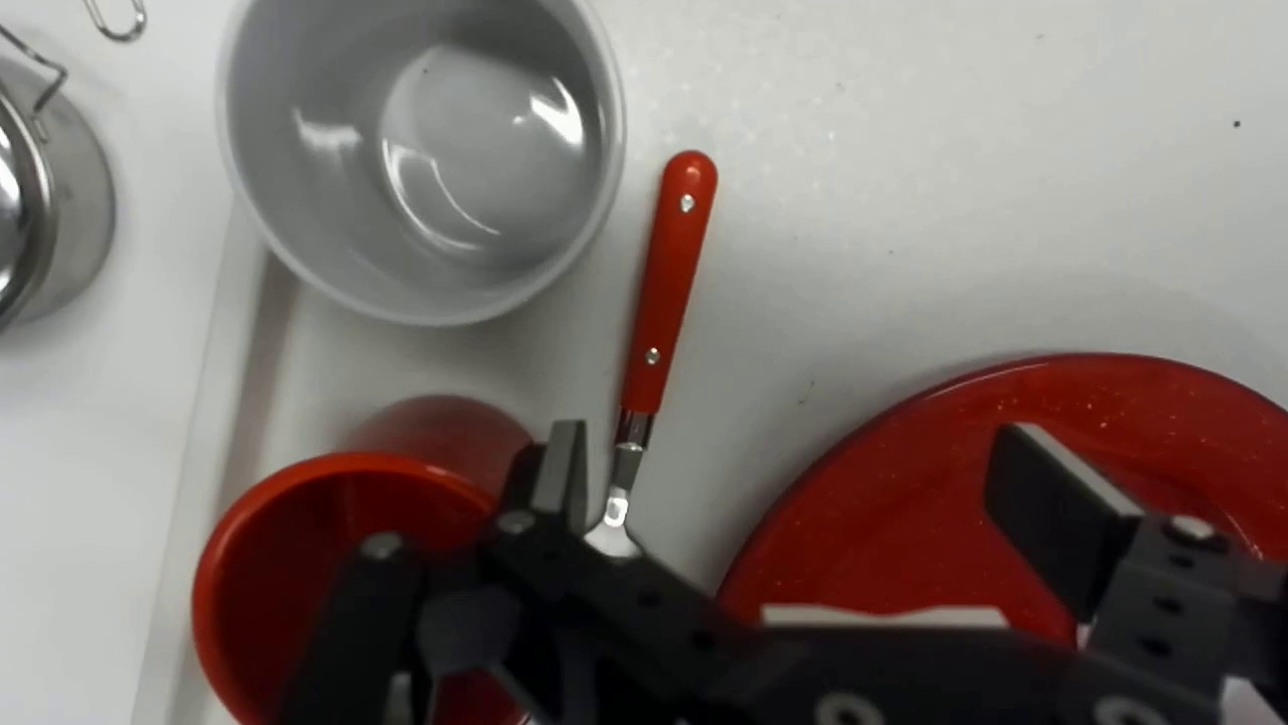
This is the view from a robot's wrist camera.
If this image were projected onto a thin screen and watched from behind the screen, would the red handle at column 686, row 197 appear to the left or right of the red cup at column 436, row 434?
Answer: left
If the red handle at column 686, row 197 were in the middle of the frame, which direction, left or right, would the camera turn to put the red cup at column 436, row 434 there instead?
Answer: left
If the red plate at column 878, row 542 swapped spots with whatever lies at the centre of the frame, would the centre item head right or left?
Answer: right
